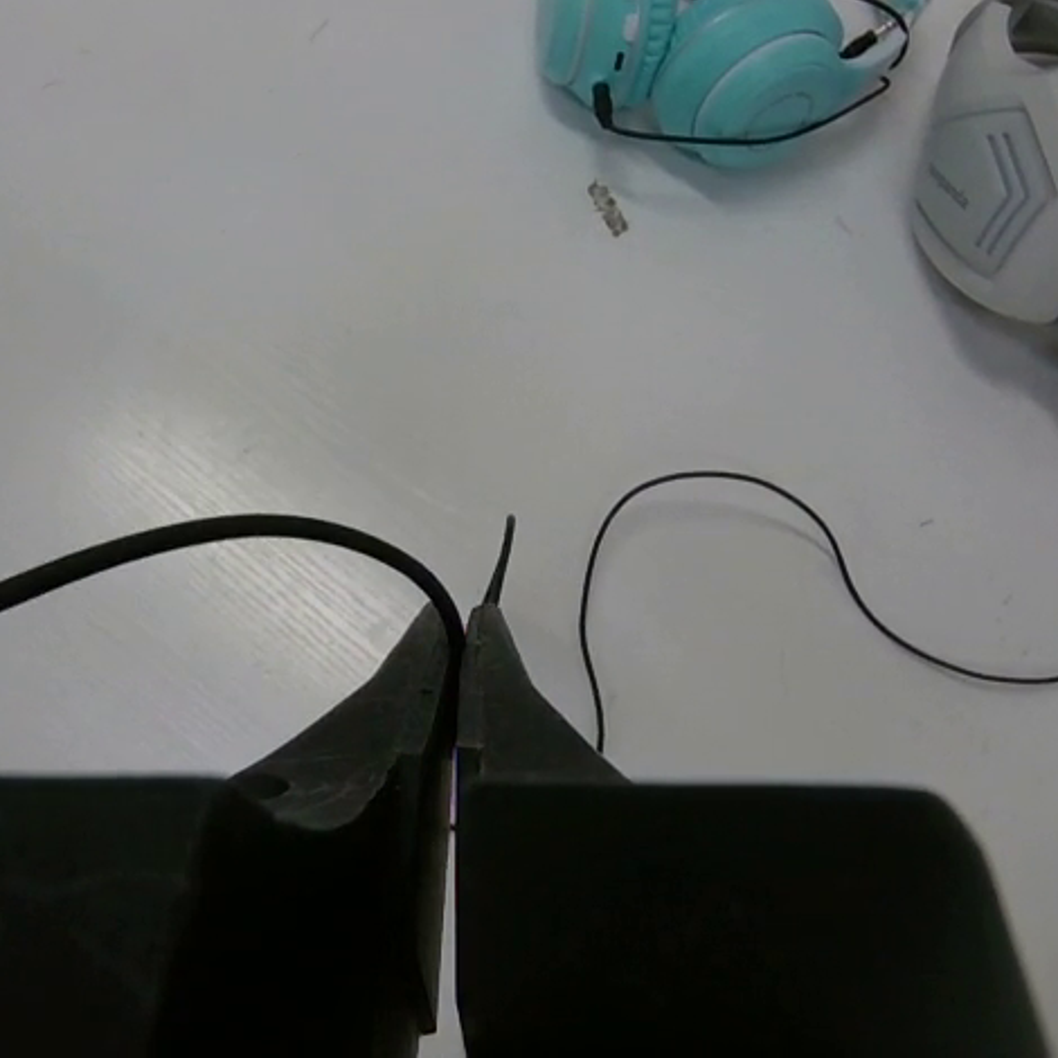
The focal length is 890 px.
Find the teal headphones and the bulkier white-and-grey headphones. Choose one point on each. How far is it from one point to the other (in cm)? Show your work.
Teal headphones: pixel (750, 68), depth ≈ 36.7 cm
Bulkier white-and-grey headphones: pixel (1050, 212), depth ≈ 33.7 cm
Gap across the image ≈ 12.8 cm
Depth gap = 36.7 - 33.7 = 3.0 cm
Distance = √(gap across the image² + depth gap²) = √(12.8² + 3.0²) = 13.1 cm
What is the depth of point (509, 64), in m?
0.44
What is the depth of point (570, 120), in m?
0.43
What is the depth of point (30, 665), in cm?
34.7
